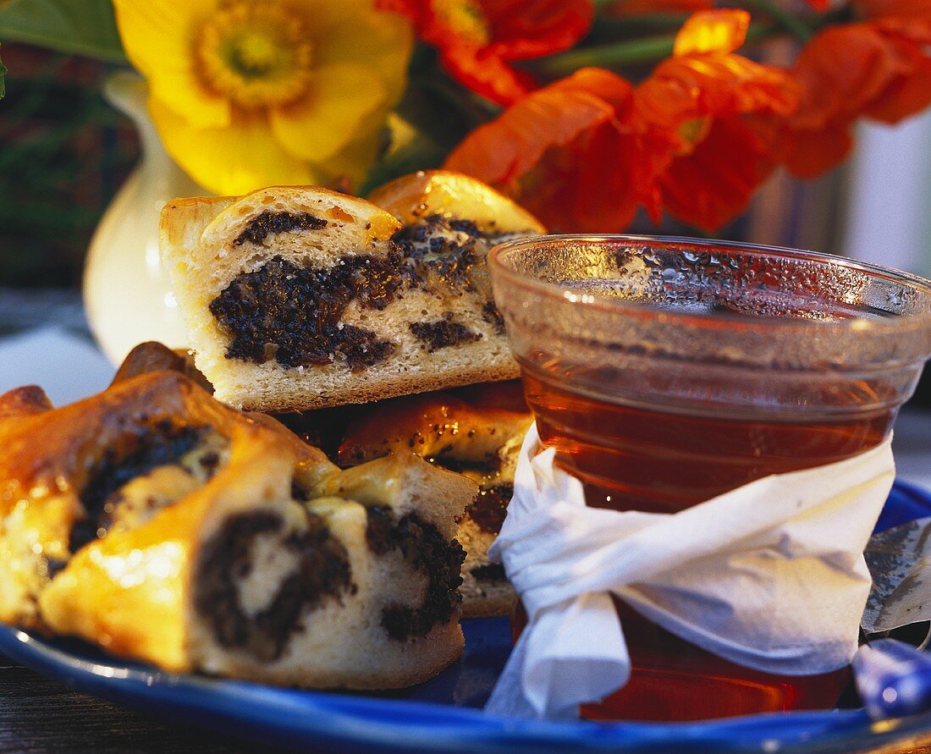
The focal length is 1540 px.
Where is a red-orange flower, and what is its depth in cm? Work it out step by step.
Pixel: (569, 154)
Opposite edges: (454, 150), (663, 161)
Size in the image = √((663 − 454)² + (161 − 150)²) = 209 px
Actual size ≈ 5.8 cm
Depth = focal length × actual size / size in the image = 1540 × 5.8 / 209 = 42.7 cm
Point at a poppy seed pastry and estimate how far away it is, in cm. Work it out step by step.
Pixel: (337, 294)
Opposite edges: (173, 285), (493, 305)
Size in the image = √((493 − 173)² + (305 − 285)²) = 321 px
Actual size ≈ 8.0 cm
Depth = focal length × actual size / size in the image = 1540 × 8.0 / 321 = 38.4 cm
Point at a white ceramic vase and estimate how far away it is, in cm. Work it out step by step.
Pixel: (134, 242)
Opposite edges: (118, 362), (142, 83)
Size in the image = √((142 − 118)² + (362 − 83)²) = 280 px
Actual size ≈ 8.7 cm
Depth = focal length × actual size / size in the image = 1540 × 8.7 / 280 = 47.8 cm
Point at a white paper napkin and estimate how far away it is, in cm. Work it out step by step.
Pixel: (685, 577)
Opposite edges: (525, 602), (863, 547)
Size in the image = √((863 − 525)² + (602 − 547)²) = 342 px
Actual size ≈ 6.9 cm
Depth = focal length × actual size / size in the image = 1540 × 6.9 / 342 = 31.1 cm
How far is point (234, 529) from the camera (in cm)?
29.4
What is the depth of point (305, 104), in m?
0.434
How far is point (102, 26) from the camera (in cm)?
44.8
